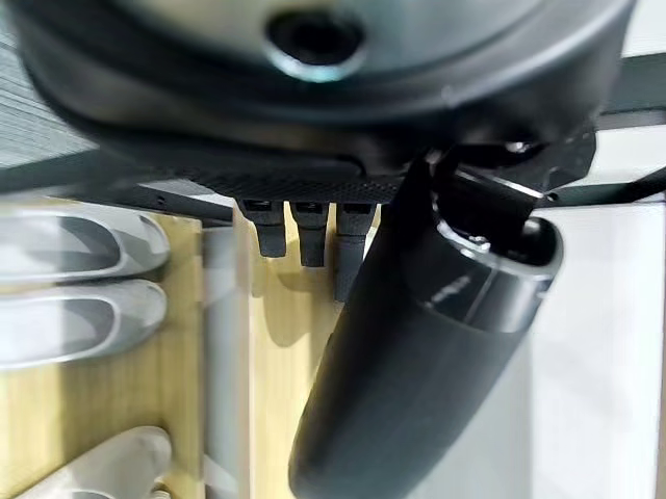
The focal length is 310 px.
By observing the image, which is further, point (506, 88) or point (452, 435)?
point (452, 435)

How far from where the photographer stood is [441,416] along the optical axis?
66 millimetres

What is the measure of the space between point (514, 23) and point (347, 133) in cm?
2.7

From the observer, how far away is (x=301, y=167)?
0.061 m

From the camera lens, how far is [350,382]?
7.0cm

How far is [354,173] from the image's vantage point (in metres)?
0.064

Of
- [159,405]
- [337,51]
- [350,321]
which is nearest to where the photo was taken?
[337,51]

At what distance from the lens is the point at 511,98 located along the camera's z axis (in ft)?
0.160

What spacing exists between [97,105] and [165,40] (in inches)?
0.68

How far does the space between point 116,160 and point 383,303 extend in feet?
0.816

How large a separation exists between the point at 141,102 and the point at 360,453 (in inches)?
3.29

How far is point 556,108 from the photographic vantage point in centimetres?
5.0

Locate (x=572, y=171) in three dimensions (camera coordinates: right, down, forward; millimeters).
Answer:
(44, -18, 62)

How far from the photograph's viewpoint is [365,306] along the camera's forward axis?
6.5 centimetres

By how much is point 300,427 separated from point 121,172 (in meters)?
0.233

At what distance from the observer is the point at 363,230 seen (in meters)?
0.142

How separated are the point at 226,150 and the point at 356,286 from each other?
0.122ft

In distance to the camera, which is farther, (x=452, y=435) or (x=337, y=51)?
(x=452, y=435)

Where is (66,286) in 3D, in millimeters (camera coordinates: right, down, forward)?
(-298, 25, 333)

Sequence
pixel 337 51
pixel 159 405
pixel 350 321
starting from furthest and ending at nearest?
pixel 159 405
pixel 350 321
pixel 337 51

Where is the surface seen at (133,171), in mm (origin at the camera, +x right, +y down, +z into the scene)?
(-151, -65, 223)

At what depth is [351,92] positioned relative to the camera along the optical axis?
0.162 feet

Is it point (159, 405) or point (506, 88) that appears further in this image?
point (159, 405)
